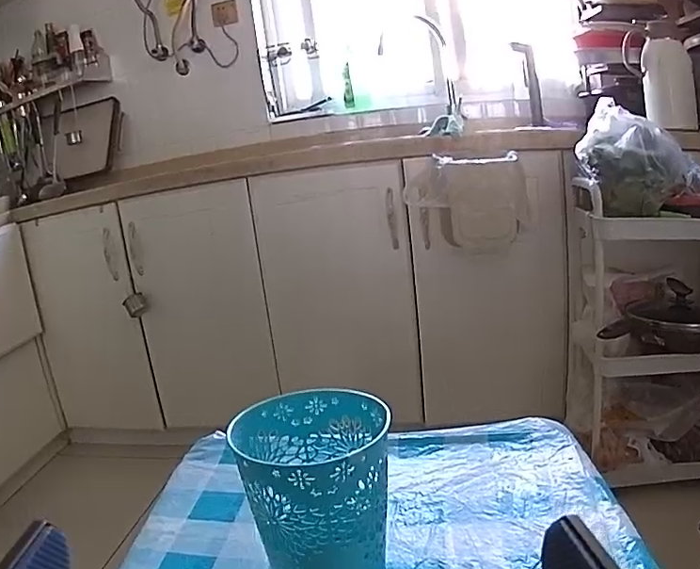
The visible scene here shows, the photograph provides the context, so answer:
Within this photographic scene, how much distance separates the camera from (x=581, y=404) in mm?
1187

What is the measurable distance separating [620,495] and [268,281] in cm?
97.7

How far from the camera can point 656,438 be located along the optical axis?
112.0 centimetres

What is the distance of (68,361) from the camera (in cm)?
156.6

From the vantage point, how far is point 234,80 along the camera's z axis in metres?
1.835

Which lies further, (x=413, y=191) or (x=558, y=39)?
(x=558, y=39)

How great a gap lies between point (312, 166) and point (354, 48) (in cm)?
71.8

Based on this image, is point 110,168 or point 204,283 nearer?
point 204,283

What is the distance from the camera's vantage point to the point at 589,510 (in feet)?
1.676

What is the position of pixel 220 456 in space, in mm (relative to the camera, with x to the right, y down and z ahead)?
(-165, 218, 704)

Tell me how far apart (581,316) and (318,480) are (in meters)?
1.017

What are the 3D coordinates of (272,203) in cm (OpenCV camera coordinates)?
(-18.3, -19.4, 137.2)

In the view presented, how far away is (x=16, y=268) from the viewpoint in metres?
1.444

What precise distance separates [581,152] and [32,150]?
1.764 metres

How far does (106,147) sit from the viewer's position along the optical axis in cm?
183.7

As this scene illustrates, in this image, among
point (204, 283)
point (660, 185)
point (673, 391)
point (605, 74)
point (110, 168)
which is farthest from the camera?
point (110, 168)

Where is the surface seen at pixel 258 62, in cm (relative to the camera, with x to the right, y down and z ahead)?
(-29.0, -74.5, 181.6)

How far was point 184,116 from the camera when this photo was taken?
187.7 cm

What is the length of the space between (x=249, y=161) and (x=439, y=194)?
1.526 feet

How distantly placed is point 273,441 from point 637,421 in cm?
96.8

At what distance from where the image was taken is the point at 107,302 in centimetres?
149.7

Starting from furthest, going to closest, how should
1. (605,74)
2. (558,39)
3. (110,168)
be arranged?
(110,168) → (558,39) → (605,74)

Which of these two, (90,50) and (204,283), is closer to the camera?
(204,283)
